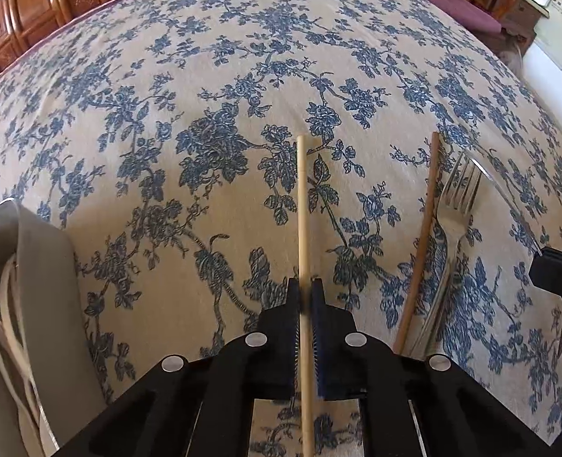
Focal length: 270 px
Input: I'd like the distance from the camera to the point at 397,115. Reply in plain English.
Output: Roughly 18.2 centimetres.
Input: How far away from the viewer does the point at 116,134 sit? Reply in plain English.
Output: Somewhere near 17.4 centimetres.
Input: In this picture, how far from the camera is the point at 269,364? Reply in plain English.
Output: About 7.3 centimetres.
